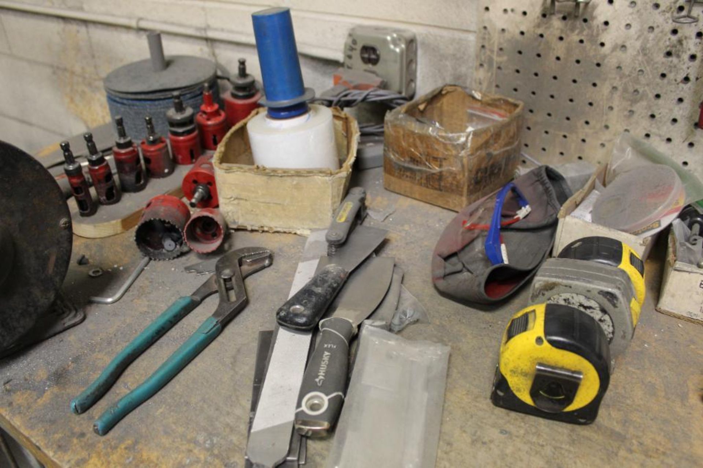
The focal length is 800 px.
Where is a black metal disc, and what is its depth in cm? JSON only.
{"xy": [159, 81], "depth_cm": 124.1}
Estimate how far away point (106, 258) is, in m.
0.983
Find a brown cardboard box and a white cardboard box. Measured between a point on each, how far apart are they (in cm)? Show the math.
Brown cardboard box: pixel (282, 185), depth ≈ 97.6 cm
White cardboard box: pixel (592, 229), depth ≈ 87.5 cm
Gap across the image ≈ 35.4 cm
Depth gap = 97.6 - 87.5 = 10.1 cm
Straight-line distance = sqrt(gap across the image^2 + depth gap^2) = sqrt(35.4^2 + 10.1^2) = 36.8 cm
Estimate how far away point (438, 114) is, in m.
1.134
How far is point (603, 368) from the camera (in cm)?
71.8
